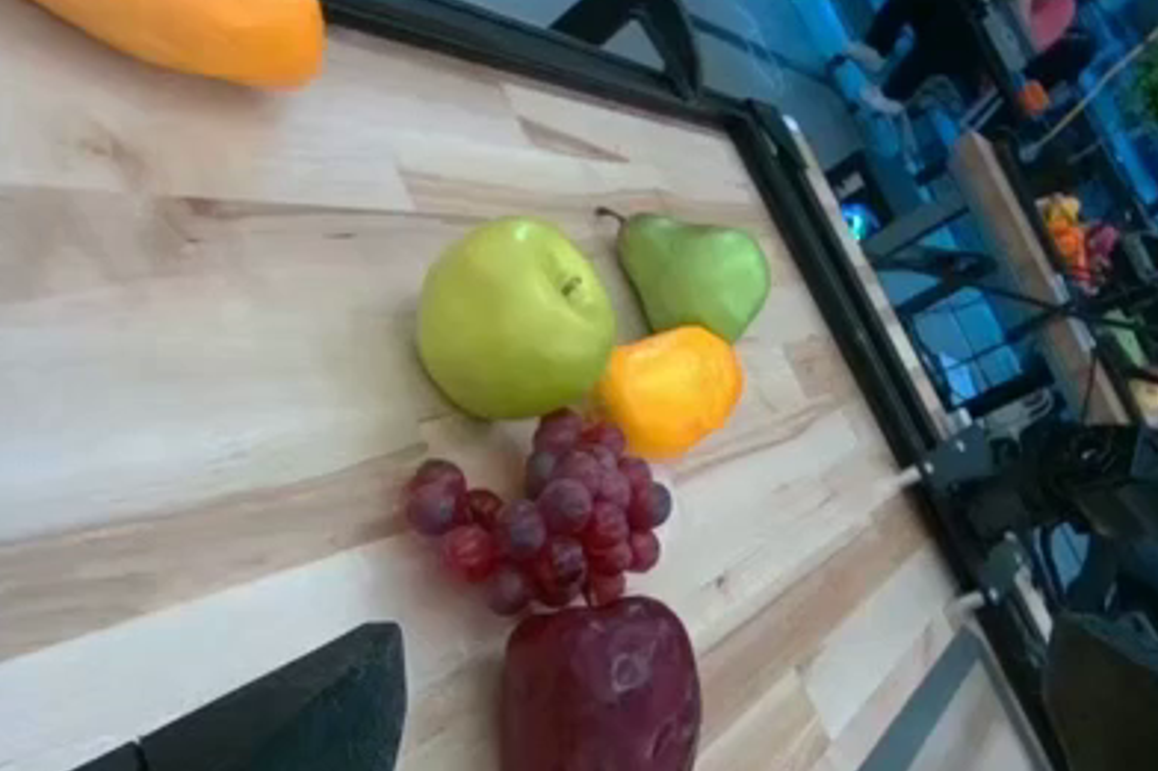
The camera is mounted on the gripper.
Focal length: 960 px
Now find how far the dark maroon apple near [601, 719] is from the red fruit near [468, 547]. Close to 3.0 inches.
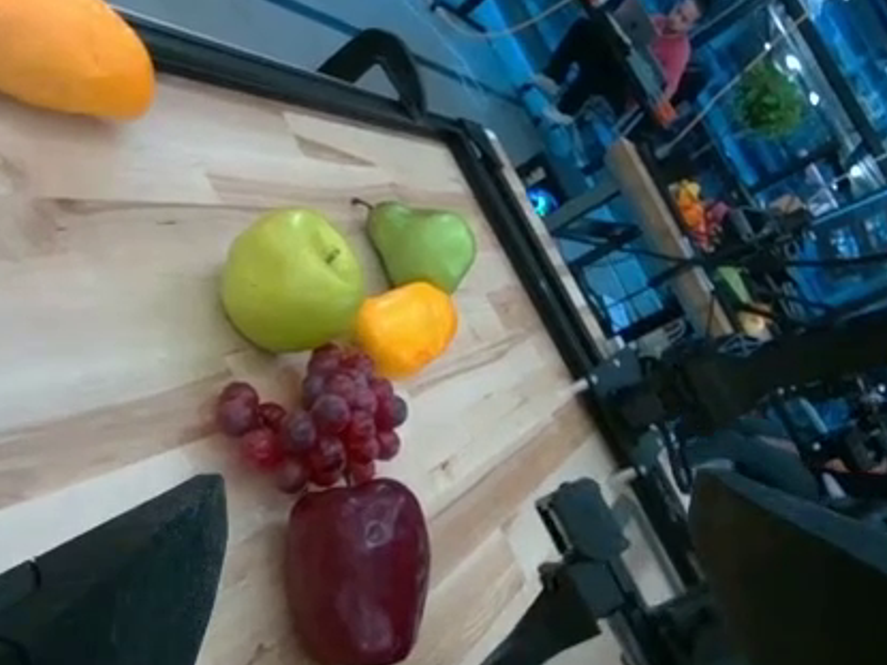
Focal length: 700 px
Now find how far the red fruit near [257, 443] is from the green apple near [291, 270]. Close to 3.6 inches.
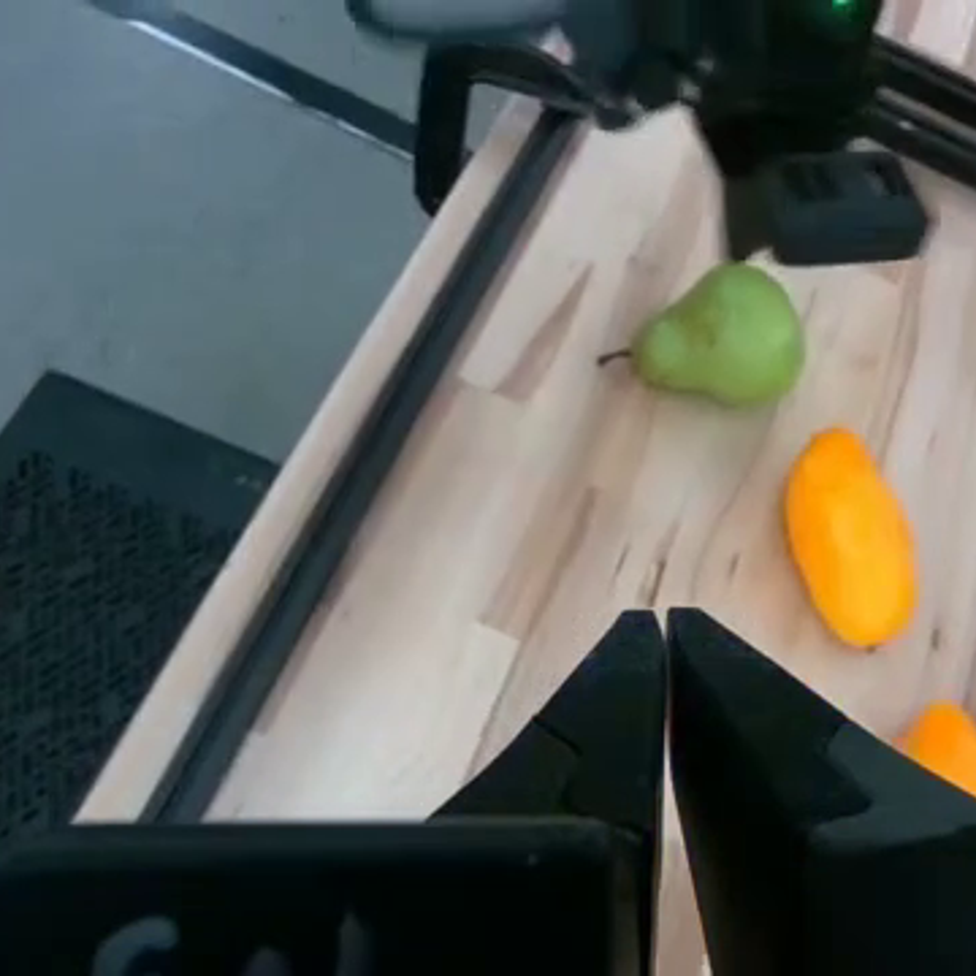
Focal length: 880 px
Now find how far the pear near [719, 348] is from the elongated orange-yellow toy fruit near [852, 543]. Close to 4.7 inches.
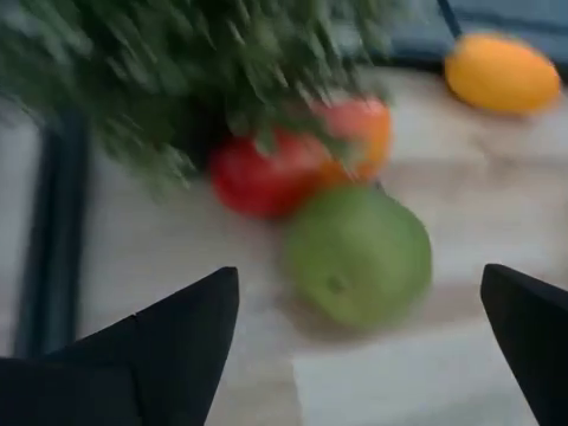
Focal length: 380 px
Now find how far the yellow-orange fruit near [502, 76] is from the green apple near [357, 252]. Close to 9.1 inches.
